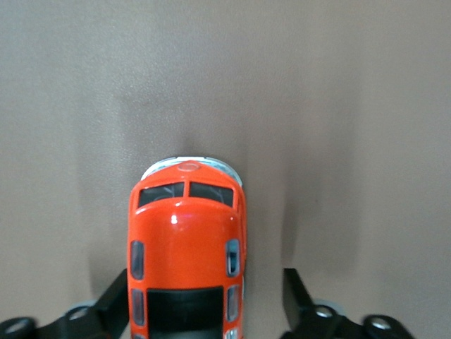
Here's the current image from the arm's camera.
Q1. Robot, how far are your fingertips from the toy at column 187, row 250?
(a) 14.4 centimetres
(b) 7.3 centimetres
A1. b

